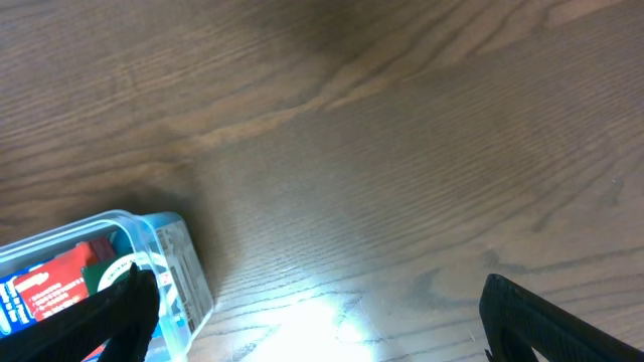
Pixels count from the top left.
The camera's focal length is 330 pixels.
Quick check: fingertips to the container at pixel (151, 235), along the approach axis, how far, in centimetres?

13.9 centimetres.

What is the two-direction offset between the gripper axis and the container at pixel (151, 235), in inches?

5.2 inches left / 2.9 inches down.

